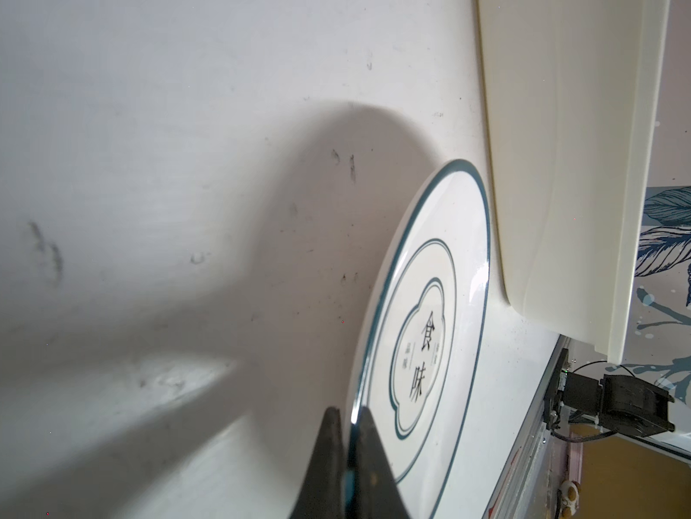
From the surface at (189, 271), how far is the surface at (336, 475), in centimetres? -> 5.9 cm
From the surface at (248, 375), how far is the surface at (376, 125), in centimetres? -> 10.5 cm
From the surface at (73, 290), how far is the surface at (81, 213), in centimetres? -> 1.5 cm
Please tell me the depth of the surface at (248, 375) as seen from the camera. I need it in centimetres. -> I'd say 9.7 cm.
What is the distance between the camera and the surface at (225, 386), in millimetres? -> Approximately 92 mm.
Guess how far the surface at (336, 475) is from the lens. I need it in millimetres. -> It's roughly 68 mm from the lens.
